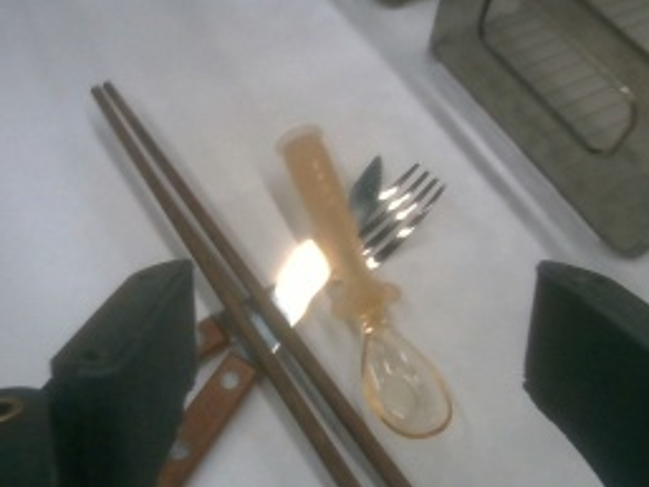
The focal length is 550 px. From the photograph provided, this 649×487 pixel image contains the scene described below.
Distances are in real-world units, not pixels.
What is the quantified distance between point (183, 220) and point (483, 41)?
15.6 centimetres

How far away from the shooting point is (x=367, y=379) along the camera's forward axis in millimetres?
201

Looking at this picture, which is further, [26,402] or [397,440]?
[397,440]

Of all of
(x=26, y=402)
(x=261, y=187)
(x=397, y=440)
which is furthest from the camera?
(x=261, y=187)

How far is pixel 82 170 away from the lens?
24.1 centimetres

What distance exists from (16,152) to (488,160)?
0.215m

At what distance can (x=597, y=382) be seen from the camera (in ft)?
0.269

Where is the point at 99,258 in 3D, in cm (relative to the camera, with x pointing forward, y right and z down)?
(21.9, -9.1, 0.6)

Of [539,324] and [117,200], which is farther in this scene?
[117,200]

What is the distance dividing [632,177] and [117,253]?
202 millimetres

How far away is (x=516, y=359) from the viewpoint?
0.686ft

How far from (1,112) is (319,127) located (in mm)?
150

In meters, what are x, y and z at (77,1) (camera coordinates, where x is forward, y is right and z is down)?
(0.299, -0.135, -0.132)

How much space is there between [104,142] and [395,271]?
0.144m

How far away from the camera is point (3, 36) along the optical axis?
0.281 m

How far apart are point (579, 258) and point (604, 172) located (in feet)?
0.123

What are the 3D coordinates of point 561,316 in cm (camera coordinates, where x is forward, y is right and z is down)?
(9.0, 3.9, 1.2)

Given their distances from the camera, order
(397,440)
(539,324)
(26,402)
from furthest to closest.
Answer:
(397,440) > (539,324) > (26,402)

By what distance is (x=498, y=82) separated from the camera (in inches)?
9.99

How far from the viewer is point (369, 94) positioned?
0.276 metres

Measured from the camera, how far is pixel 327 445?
18.4 cm

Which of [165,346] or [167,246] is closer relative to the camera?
[165,346]

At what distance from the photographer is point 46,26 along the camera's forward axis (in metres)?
0.287
